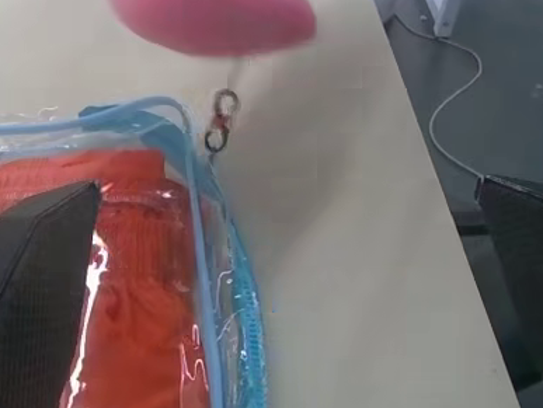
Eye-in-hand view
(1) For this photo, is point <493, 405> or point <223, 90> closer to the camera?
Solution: Point <493, 405>.
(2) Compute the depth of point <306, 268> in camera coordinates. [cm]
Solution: 26.6 centimetres.
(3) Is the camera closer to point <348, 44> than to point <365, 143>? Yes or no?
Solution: No.
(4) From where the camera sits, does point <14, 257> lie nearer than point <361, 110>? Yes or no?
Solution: Yes.
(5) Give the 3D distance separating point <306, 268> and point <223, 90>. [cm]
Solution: 13.3 centimetres.
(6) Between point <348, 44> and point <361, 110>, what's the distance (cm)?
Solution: 6.7 centimetres.
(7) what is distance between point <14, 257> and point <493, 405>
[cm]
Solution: 21.8 centimetres.
